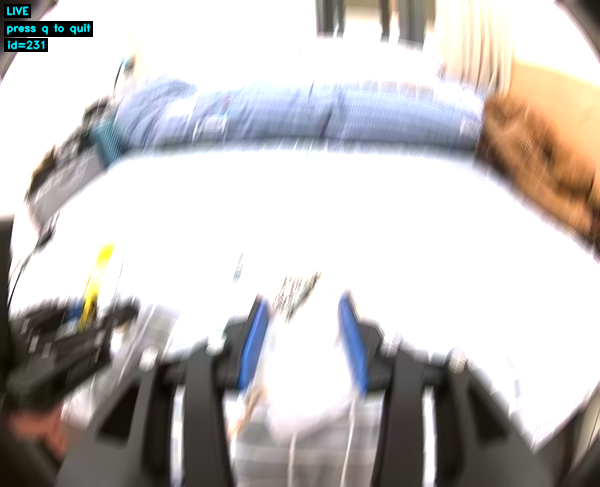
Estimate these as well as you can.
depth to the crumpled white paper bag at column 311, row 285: 10.2 centimeters.
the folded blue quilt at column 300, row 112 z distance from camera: 64.8 centimeters.
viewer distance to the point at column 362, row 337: 7.9 centimeters.
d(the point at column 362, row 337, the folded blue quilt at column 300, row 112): 72.6 centimeters.
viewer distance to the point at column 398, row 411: 4.5 centimeters.
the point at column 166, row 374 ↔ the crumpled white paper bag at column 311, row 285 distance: 7.2 centimeters.
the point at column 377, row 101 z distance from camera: 61.6 centimeters.
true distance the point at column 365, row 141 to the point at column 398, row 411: 77.0 centimeters.
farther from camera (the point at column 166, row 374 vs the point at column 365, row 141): The point at column 365, row 141.
